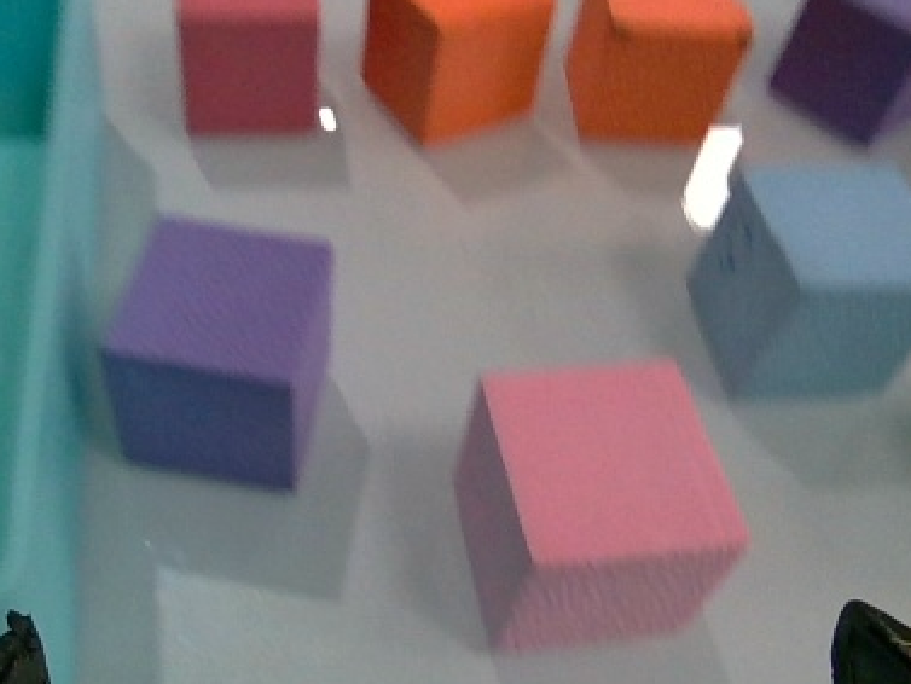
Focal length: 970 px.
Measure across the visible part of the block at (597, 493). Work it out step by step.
True size ≈ 8.0 cm
Opposite edges: (583, 369), (615, 638)
Apparent size = √((615 − 583)² + (638 − 369)²) = 271 px
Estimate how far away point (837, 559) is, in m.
0.318
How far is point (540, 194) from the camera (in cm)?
42.1
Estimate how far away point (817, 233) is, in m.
0.319
